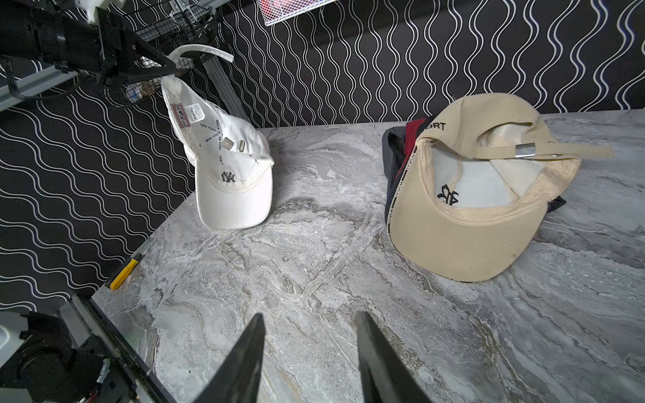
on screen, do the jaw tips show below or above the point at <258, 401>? above
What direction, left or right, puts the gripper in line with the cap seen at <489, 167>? right
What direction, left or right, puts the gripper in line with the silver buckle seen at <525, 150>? right
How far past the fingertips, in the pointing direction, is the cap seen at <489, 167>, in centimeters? ~26.6 centimeters
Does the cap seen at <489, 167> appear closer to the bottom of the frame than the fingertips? no
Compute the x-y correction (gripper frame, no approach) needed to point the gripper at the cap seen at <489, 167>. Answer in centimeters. right: 26.7 centimeters; down: 2.7 centimeters
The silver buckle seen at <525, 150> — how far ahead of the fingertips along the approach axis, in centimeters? ~24.8 centimeters
